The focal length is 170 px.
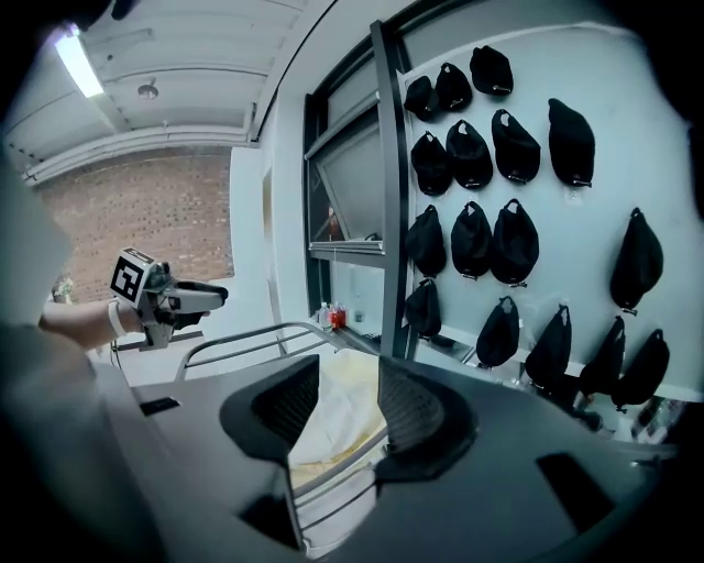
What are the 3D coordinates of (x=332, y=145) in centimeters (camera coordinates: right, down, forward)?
(-11.8, -94.8, 103.4)

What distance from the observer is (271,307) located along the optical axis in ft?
4.399

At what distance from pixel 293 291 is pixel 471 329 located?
130.3cm

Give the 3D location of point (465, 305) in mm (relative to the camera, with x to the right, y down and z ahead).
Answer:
(452, 115, 565)

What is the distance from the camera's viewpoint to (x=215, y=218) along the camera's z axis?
176.4 centimetres

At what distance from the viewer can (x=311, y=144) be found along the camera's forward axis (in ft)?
4.083

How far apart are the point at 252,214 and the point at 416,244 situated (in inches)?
46.37

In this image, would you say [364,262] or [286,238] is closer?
[364,262]

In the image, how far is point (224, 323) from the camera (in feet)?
3.656

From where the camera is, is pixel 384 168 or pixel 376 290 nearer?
pixel 384 168

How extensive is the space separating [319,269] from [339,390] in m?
1.279

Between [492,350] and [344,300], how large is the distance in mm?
1184

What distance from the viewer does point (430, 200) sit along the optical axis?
617 mm

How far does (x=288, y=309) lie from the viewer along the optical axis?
1.419 metres

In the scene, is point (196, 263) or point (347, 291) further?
point (196, 263)

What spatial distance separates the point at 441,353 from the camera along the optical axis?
70.9 centimetres

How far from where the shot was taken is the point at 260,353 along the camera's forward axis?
1333 mm
